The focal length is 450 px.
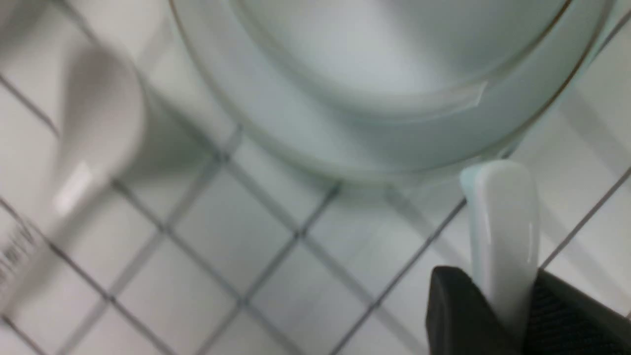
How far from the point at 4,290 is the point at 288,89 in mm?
152

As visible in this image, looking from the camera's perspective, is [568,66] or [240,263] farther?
[240,263]

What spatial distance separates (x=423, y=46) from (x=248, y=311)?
135 mm

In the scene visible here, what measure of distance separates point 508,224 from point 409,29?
7.8 cm

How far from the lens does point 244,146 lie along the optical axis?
0.19m

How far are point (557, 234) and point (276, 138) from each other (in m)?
0.13

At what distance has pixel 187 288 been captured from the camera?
0.20m

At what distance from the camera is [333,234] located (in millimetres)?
200

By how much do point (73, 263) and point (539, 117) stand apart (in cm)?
20.5

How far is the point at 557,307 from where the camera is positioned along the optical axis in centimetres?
8.8

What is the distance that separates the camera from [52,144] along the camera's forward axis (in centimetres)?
18.7

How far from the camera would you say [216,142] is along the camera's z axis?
0.628ft

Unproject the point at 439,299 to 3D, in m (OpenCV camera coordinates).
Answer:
(0.025, 0.024, 0.096)

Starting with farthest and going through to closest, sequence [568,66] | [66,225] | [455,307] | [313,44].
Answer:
[66,225], [568,66], [313,44], [455,307]

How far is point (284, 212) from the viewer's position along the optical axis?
7.77 inches

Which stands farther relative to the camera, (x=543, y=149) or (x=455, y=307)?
(x=543, y=149)

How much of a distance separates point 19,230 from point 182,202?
7.0 cm

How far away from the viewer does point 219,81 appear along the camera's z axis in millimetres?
170

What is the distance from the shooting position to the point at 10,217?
0.19 metres

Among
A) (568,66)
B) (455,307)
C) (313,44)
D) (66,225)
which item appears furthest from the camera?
(66,225)

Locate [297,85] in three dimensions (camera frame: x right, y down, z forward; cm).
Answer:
(-1.0, -3.9, 17.4)

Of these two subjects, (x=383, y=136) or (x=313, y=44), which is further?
(x=383, y=136)

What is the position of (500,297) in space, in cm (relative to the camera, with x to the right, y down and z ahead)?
(4.3, 2.7, 11.0)
